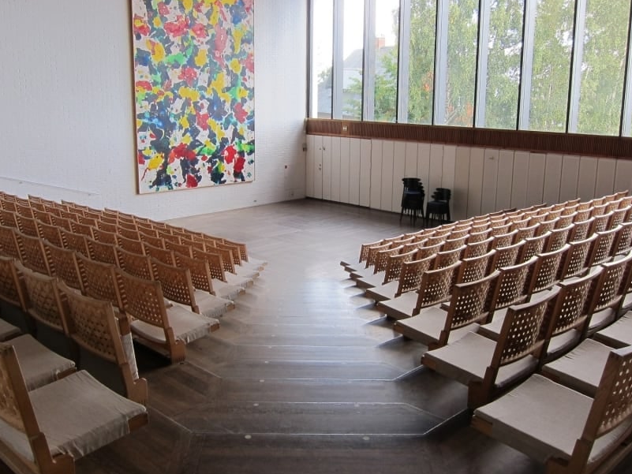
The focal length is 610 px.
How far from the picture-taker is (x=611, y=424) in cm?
262

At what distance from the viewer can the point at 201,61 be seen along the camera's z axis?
12.7m

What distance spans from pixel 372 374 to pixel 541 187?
8.43 meters

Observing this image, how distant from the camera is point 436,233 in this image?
8414 millimetres

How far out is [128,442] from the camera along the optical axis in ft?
10.2

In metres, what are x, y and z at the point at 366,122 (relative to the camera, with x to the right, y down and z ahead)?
(1.17, -2.67, 14.07)

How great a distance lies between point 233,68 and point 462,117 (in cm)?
507

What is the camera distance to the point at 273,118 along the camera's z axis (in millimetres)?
14507

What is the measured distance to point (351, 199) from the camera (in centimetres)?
1467

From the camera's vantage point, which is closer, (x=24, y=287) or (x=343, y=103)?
(x=24, y=287)

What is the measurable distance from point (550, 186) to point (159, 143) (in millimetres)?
7670

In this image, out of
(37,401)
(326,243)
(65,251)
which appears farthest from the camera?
(326,243)

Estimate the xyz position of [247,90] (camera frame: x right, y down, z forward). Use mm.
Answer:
(-1566, -3345, 13697)

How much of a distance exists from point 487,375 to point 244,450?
1.36 m

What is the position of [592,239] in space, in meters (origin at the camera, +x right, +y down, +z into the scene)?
(2.28, 0.02, 5.04)

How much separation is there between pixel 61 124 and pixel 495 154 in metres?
8.22

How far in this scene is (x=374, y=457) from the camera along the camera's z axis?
3015 millimetres

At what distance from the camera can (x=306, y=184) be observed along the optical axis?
614 inches

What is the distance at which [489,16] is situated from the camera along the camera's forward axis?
38.9 feet

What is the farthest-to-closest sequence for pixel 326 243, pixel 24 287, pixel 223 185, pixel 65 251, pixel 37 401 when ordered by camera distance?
pixel 223 185 → pixel 326 243 → pixel 65 251 → pixel 24 287 → pixel 37 401

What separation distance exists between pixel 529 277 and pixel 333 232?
6835 millimetres

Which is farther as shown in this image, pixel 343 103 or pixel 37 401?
pixel 343 103

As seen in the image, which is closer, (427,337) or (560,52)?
(427,337)
